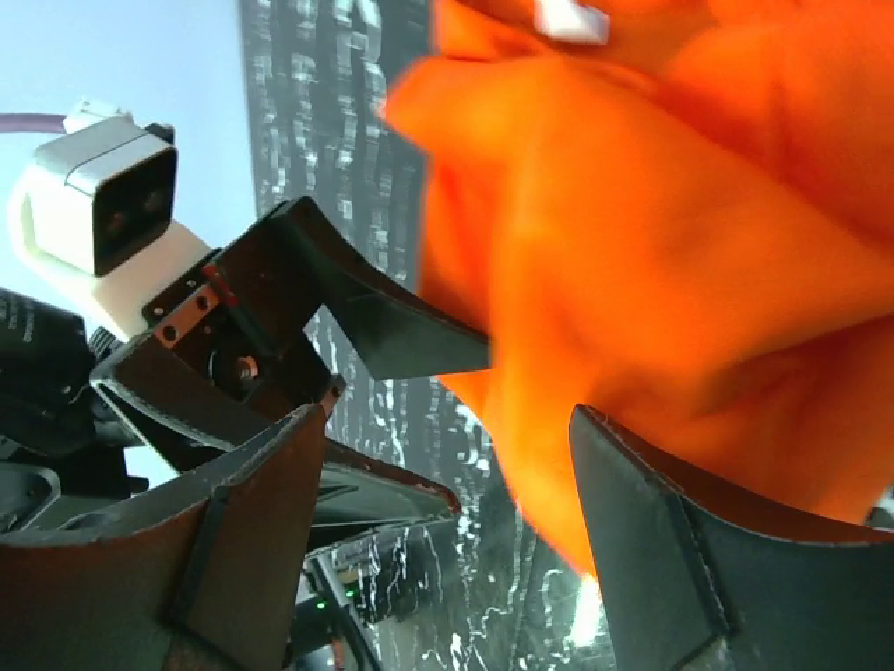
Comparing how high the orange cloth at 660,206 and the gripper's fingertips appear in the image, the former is higher.
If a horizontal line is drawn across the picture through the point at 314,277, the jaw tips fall below it.
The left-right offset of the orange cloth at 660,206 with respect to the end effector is 0.055m to the right.
